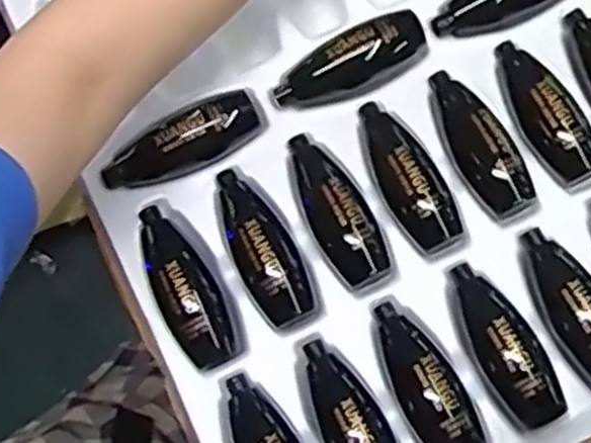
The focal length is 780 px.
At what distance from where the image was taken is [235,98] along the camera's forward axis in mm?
497

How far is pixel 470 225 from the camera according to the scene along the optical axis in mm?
486

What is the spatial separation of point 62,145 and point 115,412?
1.211ft

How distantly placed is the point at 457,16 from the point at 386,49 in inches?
2.19

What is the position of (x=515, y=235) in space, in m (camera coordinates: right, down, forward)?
(0.137, 0.008, 0.484)

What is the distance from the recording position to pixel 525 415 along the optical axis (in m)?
0.46

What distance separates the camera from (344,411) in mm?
441

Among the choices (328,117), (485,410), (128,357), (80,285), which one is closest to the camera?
(485,410)

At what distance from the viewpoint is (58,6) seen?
371 mm

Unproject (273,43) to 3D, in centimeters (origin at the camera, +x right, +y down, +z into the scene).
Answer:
(-1.4, -11.8, 52.0)

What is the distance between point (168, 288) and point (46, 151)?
0.14 meters

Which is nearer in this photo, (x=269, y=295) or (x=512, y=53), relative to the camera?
(x=269, y=295)

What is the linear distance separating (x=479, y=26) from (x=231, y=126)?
0.18 m

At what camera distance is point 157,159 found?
0.49 metres

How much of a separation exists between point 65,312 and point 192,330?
1.04 meters

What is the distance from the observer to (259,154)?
49.9 cm

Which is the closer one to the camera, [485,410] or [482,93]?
[485,410]

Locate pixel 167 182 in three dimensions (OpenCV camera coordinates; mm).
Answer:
(-81, -25, 497)

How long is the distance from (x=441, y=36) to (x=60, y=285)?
107.9 cm

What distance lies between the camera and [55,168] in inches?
14.15

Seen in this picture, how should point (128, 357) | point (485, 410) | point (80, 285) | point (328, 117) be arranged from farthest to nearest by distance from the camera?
1. point (80, 285)
2. point (128, 357)
3. point (328, 117)
4. point (485, 410)

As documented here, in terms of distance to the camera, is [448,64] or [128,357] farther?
[128,357]

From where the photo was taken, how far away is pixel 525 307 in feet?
1.56
